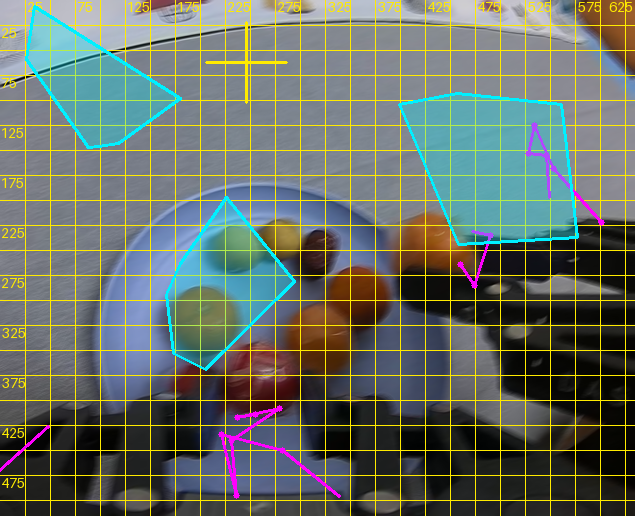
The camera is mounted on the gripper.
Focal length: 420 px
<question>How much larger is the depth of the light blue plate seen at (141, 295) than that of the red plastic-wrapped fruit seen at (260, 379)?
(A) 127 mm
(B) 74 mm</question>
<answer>B</answer>
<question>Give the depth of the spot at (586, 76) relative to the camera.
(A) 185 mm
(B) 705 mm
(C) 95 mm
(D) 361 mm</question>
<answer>B</answer>
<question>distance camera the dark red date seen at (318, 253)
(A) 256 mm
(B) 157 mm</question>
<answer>A</answer>
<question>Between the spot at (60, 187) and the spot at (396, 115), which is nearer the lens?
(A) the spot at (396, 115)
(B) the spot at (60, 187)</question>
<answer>B</answer>
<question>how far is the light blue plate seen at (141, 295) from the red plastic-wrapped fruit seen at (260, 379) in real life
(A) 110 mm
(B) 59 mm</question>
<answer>A</answer>
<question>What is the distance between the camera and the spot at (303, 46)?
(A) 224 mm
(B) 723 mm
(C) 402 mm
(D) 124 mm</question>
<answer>C</answer>
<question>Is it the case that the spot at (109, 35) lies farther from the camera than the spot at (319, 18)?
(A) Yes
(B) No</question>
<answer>B</answer>
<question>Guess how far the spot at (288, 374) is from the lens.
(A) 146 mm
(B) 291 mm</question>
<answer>A</answer>
